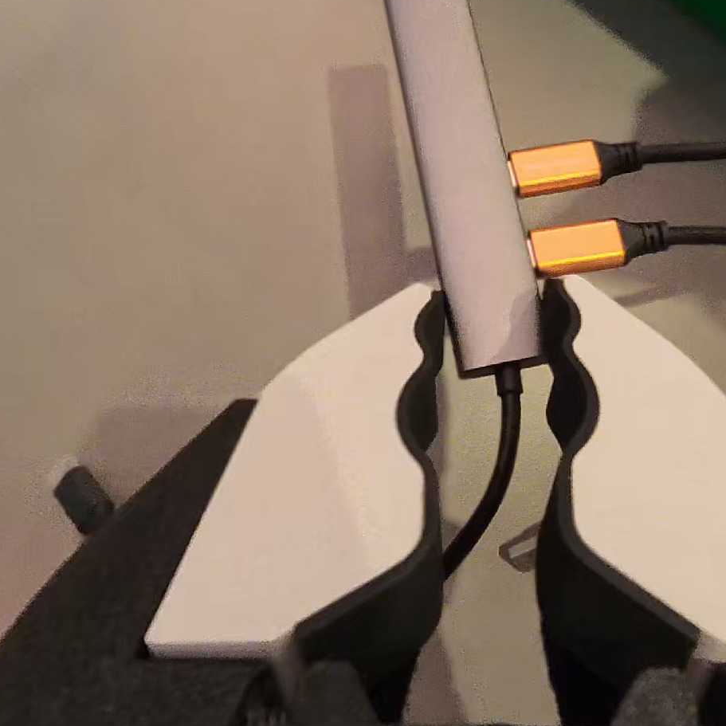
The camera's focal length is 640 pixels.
- When you look at this photo, can you tell me which of the two, the slim grey hub at (445, 131) or the grey table at (69, 147), is positioned farther away from the camera that took it?
(A) the slim grey hub
(B) the grey table
- (B) the grey table
- What depth would a depth sensor at the camera report for the surface at (648, 273)?
(A) 17.7 in
(B) 24.8 in
(C) 12.6 in
(D) 8.9 in
- (D) 8.9 in
- What distance separates the surface at (725, 578) from the camera?
(A) 2.5 in
(B) 1.6 in
- (A) 2.5 in
